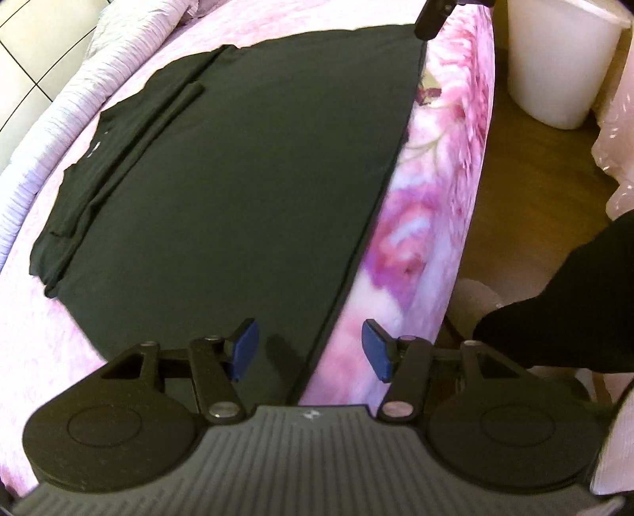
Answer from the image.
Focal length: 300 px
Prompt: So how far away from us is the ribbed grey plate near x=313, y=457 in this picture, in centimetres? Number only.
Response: 4.8

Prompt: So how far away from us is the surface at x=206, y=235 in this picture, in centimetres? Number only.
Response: 23.6

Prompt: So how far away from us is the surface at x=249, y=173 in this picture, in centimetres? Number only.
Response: 25.0

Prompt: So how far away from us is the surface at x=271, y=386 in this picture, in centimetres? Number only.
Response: 16.9

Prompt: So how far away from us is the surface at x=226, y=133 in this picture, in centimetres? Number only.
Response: 29.2

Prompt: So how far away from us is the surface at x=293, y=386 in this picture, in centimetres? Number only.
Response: 16.6

